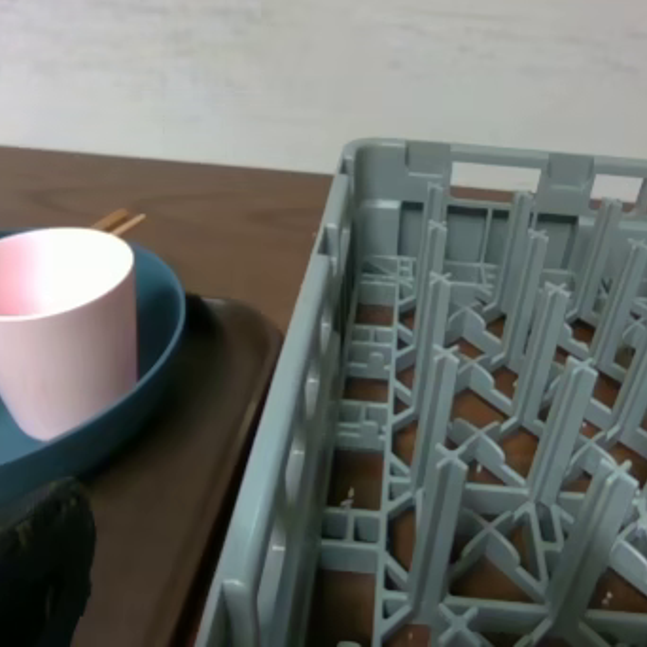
Determine if the end effector, advanced 5.8 inches along its pointing direction, would still be short of the pale-pink cup.
a: No
b: Yes
-> b
Would a 3.6 inches advance of the TCP along its approach vector fall short of the brown tray at pixel (165, 485)?
a: Yes
b: No
-> a
hmm, the pale-pink cup... left of my hand or right?
a: right
b: left
-> b
